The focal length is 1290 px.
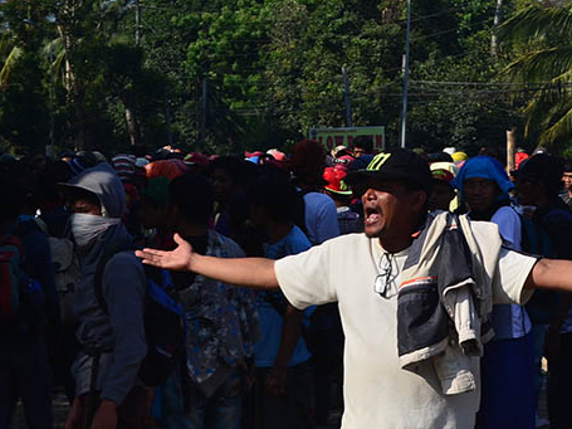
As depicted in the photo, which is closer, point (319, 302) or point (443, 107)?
point (319, 302)

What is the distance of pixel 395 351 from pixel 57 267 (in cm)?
429

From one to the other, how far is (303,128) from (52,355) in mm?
44929

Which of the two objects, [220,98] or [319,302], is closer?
[319,302]

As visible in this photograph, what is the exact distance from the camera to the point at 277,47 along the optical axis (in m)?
58.0

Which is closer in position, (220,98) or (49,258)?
(49,258)

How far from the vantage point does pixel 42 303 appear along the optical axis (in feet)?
24.0

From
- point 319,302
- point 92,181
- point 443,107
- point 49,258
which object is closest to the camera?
point 319,302

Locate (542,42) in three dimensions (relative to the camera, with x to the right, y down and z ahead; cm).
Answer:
(801, -538, 4048)

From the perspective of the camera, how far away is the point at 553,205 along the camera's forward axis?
7.24m

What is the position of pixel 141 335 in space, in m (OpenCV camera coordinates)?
(-0.57, 0.48, 5.11)

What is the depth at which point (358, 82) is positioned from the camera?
162ft

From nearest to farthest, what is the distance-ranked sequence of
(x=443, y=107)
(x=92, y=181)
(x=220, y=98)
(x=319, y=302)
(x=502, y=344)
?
(x=319, y=302) < (x=92, y=181) < (x=502, y=344) < (x=443, y=107) < (x=220, y=98)

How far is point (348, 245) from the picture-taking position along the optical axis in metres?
4.03

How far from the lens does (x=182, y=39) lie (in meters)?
64.7

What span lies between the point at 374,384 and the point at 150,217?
2.81m

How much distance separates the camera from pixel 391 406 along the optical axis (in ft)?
12.5

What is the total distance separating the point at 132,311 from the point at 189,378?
82 cm

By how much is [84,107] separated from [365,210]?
47477 millimetres

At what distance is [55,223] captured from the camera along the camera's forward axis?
326 inches

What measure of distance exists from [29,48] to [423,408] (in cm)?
5033

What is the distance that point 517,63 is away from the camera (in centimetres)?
3834

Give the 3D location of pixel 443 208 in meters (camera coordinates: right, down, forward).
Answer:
(0.98, -0.04, 8.06)
